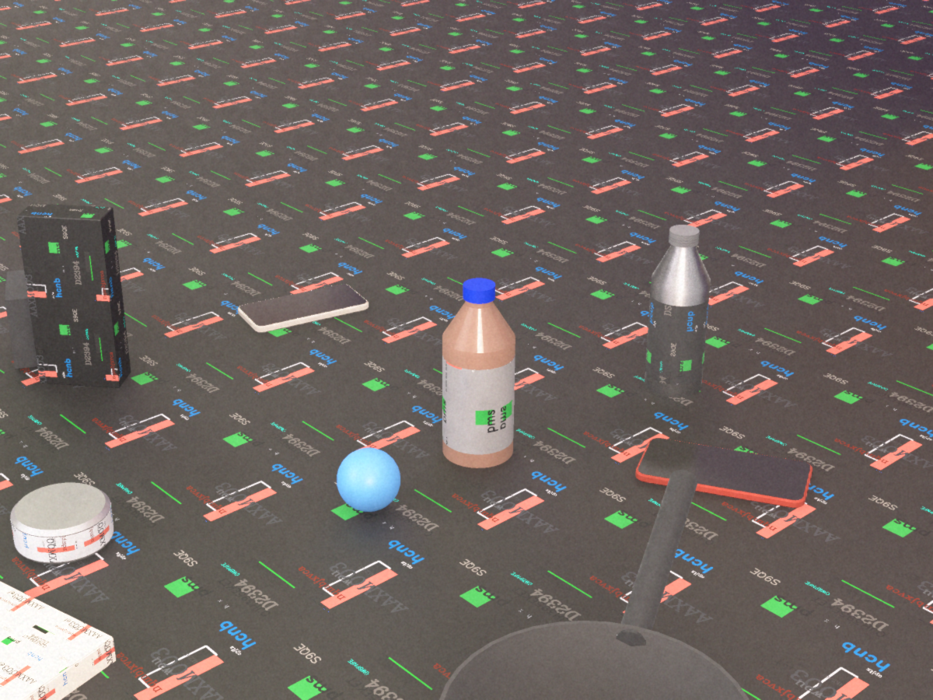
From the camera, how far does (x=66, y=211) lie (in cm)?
148.9

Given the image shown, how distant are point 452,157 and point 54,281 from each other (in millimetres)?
856

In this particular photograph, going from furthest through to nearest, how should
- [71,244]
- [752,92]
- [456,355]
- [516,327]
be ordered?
[752,92]
[516,327]
[71,244]
[456,355]

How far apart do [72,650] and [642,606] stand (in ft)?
1.440

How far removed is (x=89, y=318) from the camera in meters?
1.518

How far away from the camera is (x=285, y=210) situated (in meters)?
2.024

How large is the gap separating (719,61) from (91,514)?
179.5 cm

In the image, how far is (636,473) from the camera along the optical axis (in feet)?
4.558

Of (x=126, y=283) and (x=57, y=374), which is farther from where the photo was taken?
(x=126, y=283)

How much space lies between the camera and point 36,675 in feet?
3.588

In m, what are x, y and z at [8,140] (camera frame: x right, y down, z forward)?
(-0.716, -0.328, 2.293)

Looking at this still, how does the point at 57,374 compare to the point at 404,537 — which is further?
the point at 57,374

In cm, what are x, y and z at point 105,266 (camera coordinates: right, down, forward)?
(-36.7, -8.5, 148.9)

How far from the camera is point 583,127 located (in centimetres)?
236.1

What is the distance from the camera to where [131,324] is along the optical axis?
169.3 centimetres

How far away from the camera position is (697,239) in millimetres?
1484

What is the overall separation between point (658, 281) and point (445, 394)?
26.3 cm
